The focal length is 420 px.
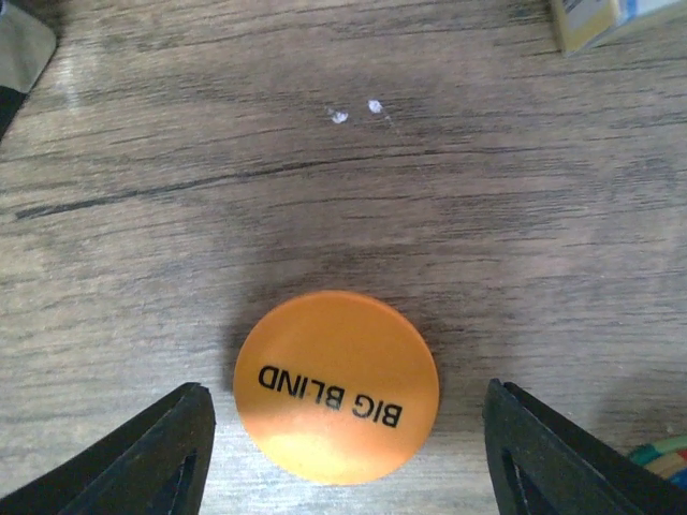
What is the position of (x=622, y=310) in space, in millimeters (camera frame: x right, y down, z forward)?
(63, 12, 93)

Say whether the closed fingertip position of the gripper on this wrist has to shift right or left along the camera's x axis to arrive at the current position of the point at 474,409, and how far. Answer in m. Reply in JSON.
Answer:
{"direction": "right", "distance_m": 0.030}

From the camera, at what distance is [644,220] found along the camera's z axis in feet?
0.295

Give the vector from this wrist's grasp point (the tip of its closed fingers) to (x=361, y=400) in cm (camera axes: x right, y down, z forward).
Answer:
(0.3, -0.1, 0.2)

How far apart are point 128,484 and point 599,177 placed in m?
0.104

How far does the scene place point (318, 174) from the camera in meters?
0.094

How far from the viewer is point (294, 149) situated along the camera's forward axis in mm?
94

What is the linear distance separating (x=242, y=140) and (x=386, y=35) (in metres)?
0.039

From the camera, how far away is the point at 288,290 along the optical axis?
99mm

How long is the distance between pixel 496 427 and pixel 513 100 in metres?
0.069

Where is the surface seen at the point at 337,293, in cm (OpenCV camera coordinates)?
(-0.1, 0.8, 9.6)

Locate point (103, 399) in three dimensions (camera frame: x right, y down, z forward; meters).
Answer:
(-0.062, 0.037, 0.108)

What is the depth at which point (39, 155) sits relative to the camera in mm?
99

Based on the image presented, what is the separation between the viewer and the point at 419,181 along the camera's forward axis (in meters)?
0.092

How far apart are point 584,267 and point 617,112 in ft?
0.110

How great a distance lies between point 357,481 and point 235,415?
0.034 metres

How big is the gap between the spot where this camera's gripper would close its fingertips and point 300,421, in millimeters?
13

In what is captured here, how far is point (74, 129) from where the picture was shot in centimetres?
9.7

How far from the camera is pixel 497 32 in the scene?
86mm

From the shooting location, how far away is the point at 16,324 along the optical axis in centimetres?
10.6

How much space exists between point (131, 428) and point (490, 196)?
8.3 cm

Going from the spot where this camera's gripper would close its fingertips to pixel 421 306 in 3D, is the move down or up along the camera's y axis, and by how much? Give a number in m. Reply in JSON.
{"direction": "up", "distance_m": 0.023}
